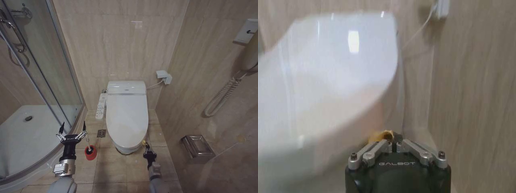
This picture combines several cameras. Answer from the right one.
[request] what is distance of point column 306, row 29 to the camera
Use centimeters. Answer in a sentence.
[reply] The distance between the lens and point column 306, row 29 is 42.3 cm.
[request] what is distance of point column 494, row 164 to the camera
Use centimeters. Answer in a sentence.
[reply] The distance between the lens and point column 494, row 164 is 45.7 cm.
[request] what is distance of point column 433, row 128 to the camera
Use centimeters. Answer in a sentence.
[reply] The distance between the lens and point column 433, row 128 is 86.1 cm.
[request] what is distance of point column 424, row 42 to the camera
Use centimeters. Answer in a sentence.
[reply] The distance between the lens and point column 424, row 42 is 80.1 cm.
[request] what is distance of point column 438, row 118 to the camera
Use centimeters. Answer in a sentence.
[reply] The distance between the lens and point column 438, row 118 is 80.5 cm.
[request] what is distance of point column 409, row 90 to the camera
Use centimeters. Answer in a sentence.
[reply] The distance between the lens and point column 409, row 90 is 88.5 cm.
